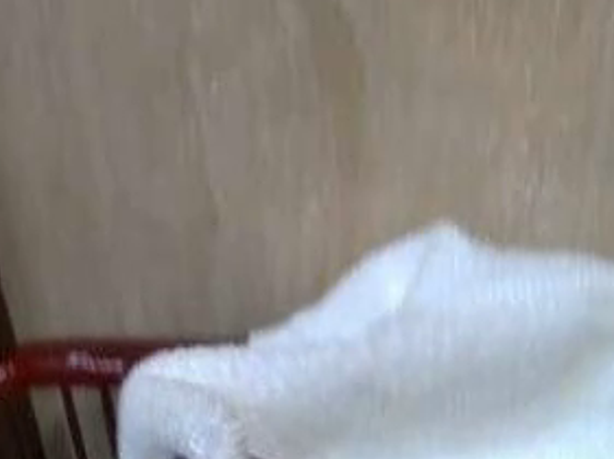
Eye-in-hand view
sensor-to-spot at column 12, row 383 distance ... 26.6 cm
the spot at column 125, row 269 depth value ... 29.6 cm
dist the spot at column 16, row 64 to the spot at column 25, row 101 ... 1.2 cm
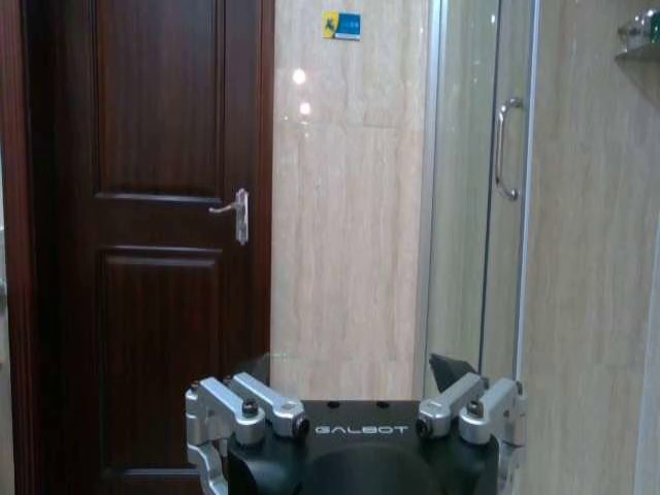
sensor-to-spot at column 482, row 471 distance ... 10.9 cm
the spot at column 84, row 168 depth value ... 112.3 cm
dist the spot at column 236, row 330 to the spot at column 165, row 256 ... 31.6 cm
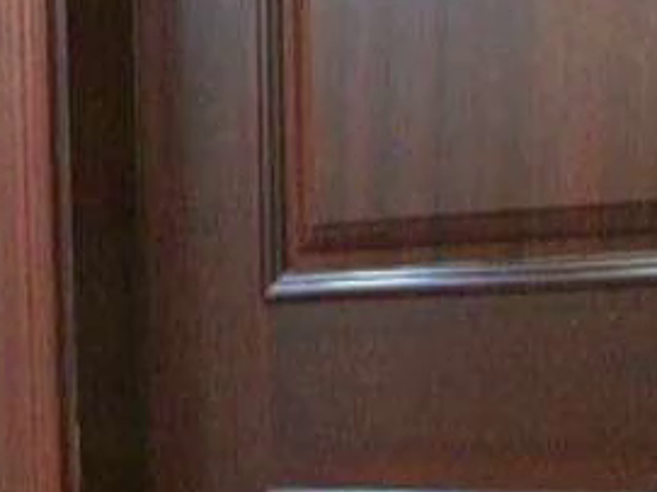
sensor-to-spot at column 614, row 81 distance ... 59.0 cm
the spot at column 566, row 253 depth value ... 59.3 cm
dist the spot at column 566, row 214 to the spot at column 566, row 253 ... 2.2 cm
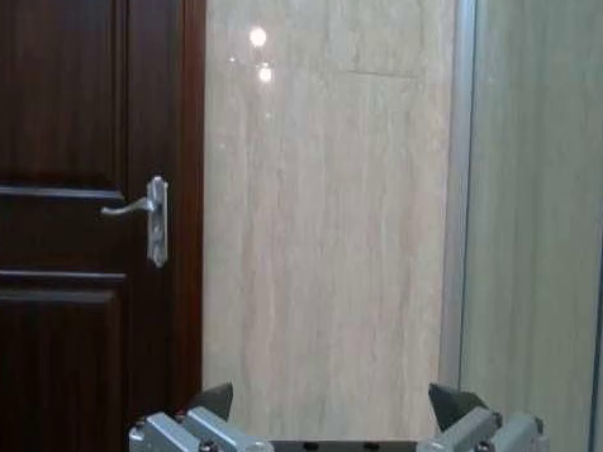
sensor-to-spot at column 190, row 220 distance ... 79.5 cm
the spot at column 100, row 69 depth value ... 89.9 cm
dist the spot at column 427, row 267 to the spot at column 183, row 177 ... 51.3 cm
